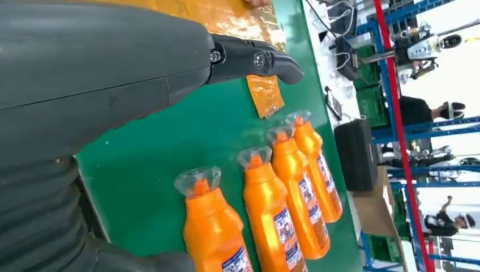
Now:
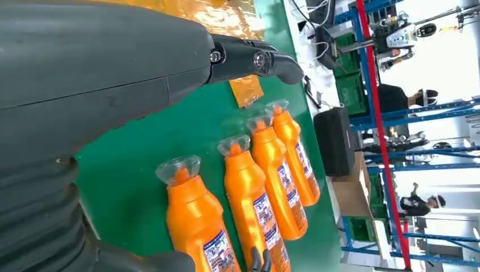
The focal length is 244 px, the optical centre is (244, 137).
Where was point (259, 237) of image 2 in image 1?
[280, 255]
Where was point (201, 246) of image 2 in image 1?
[220, 264]
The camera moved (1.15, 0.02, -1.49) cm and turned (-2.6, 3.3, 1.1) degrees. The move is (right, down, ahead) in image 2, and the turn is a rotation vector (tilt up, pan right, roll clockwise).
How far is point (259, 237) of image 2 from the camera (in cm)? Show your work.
Match in image 1: (280, 255)
Lens distortion: small
With the camera's turn undone = (280, 255) rotated by (2.6, -3.3, -1.1) degrees = (267, 240)
Shift in x = 267 - 259 = 8 px, too small to triangulate
Estimated depth ≈ 38.5 cm
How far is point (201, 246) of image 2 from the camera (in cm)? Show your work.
Match in image 1: (220, 264)
Lens distortion: small
With the camera's turn undone = (220, 264) rotated by (2.6, -3.3, -1.1) degrees = (209, 252)
Shift in x = 209 - 201 = 8 px, too small to triangulate
Estimated depth ≈ 30.1 cm
